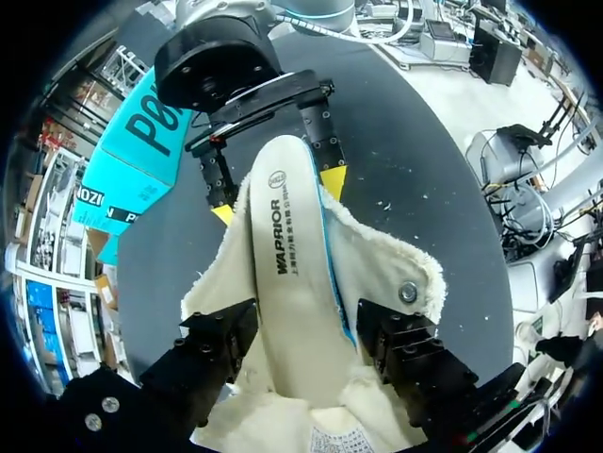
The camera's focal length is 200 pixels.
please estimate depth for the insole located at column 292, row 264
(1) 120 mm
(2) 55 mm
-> 1
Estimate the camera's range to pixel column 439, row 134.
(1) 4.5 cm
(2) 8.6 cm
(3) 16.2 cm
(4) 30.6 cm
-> 3
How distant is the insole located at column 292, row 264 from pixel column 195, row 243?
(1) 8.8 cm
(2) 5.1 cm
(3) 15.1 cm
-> 3
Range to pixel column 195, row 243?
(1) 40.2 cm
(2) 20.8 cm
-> 2
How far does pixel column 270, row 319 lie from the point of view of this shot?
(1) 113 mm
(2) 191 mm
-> 1
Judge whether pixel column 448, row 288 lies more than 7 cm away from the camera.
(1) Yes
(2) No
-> 1
